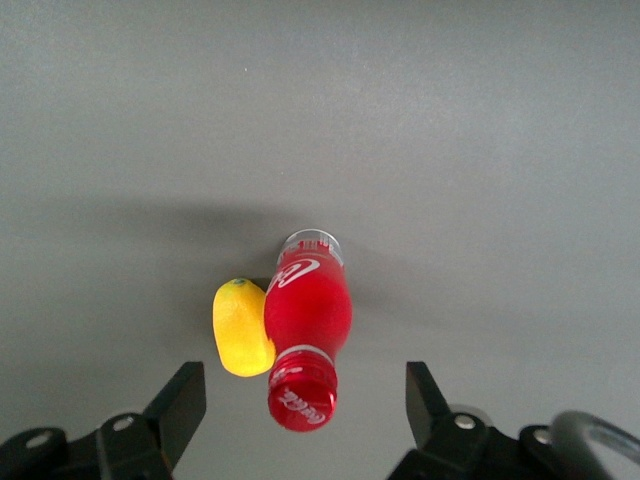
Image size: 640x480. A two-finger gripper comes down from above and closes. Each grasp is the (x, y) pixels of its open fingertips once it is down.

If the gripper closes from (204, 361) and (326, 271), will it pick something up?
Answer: No

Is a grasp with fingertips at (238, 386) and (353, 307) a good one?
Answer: Yes

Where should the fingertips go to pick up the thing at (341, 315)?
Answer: [[249, 343], [360, 347]]

